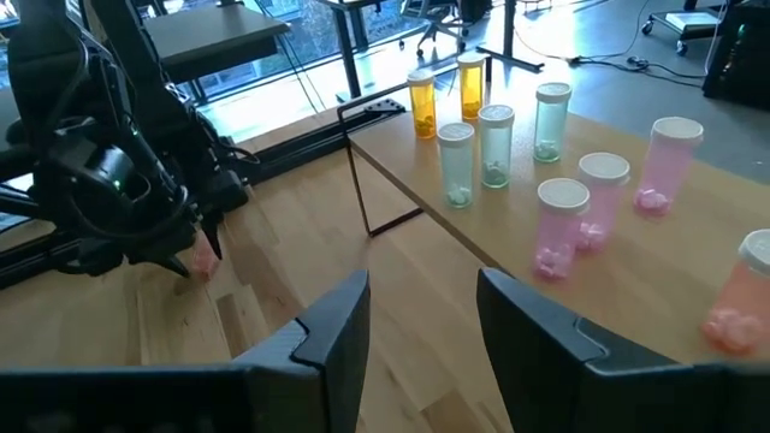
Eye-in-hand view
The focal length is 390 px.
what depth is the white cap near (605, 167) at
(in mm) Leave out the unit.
216
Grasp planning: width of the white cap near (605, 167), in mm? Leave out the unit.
25
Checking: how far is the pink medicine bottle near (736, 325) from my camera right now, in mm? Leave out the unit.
183
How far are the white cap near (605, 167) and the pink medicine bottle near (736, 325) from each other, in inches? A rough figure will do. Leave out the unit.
4
